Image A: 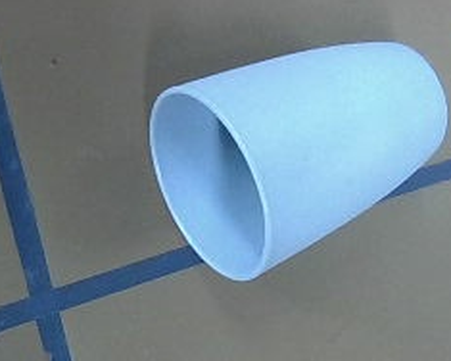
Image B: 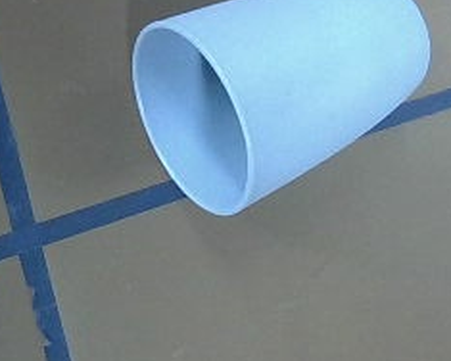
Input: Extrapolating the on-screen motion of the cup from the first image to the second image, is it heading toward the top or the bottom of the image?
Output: the top
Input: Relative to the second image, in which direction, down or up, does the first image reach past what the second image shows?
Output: up
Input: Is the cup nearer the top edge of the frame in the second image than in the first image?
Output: yes
